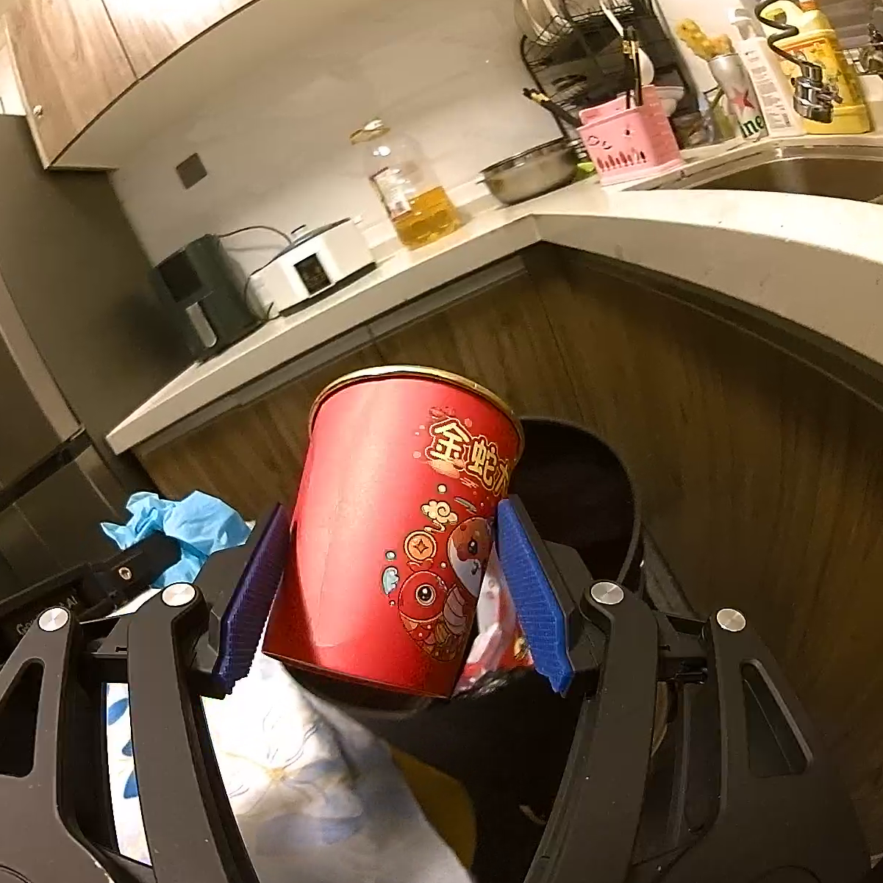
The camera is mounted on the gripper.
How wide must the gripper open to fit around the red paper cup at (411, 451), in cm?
5.3
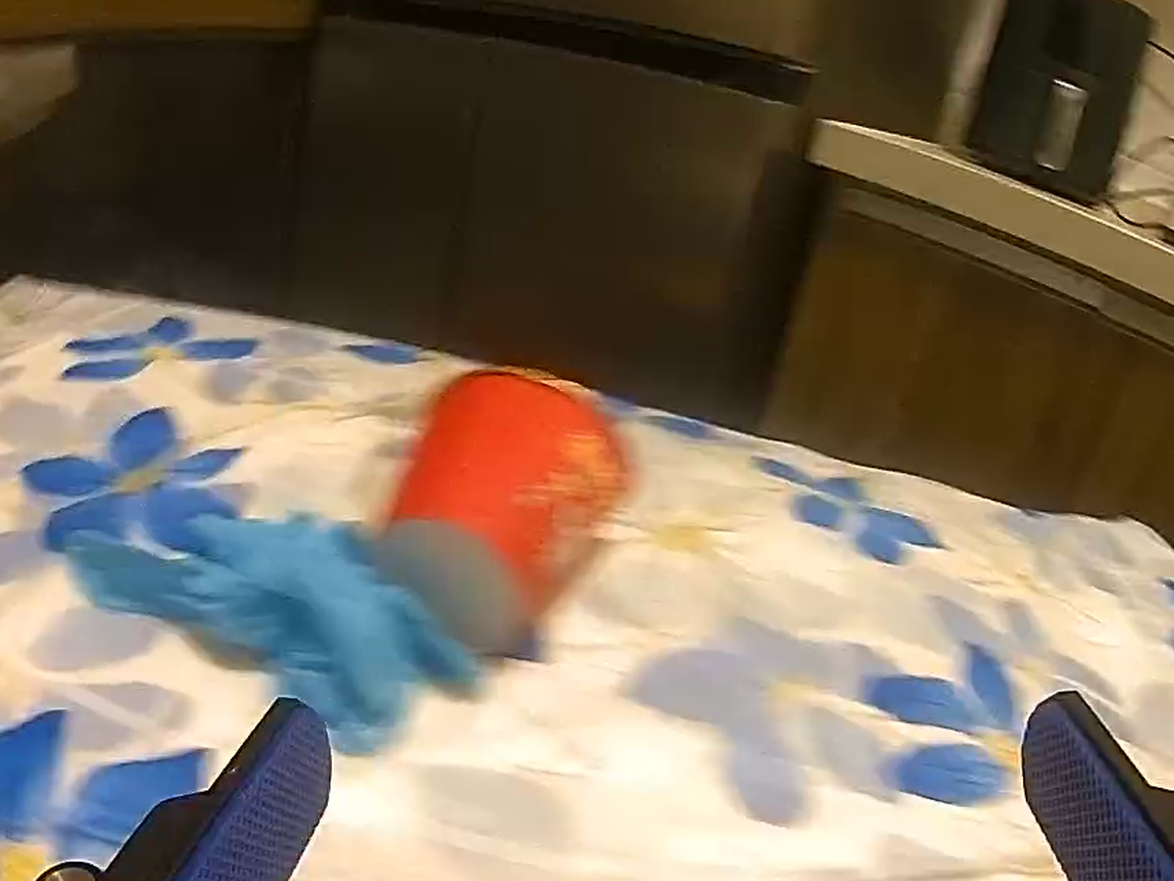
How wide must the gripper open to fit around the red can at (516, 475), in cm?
6.1
